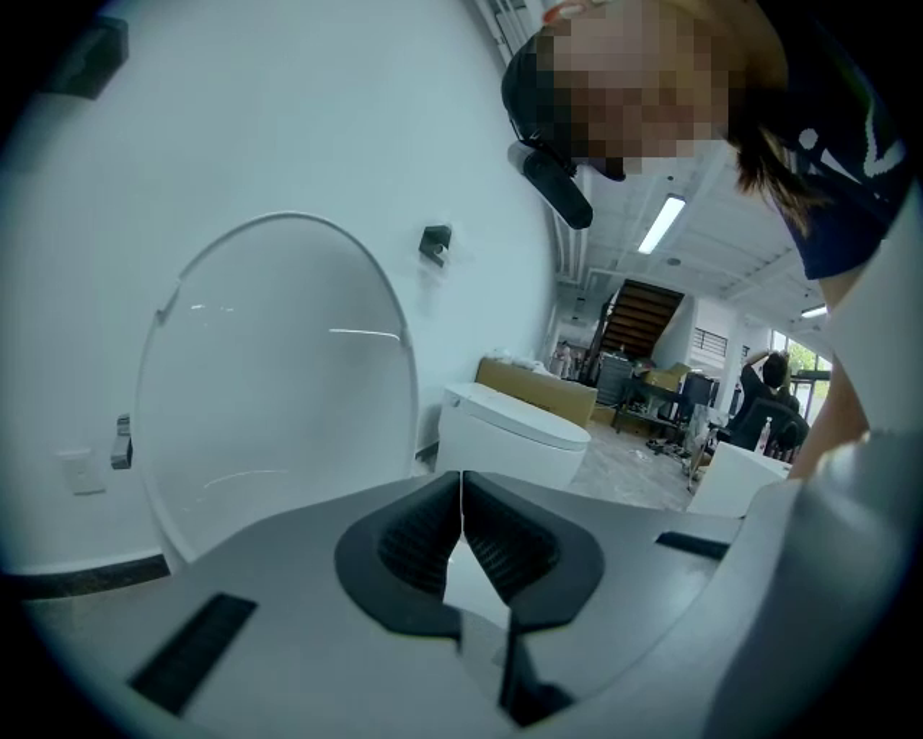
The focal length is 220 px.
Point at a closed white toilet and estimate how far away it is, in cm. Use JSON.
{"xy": [512, 430], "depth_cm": 87.1}
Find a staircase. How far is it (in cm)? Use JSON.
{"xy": [643, 312], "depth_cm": 386.8}
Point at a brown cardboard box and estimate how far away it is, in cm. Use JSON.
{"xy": [537, 387], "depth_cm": 142.6}
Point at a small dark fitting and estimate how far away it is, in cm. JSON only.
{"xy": [436, 243], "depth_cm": 76.3}
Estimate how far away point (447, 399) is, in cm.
103.0
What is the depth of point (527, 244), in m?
1.970
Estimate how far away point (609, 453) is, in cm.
205.3
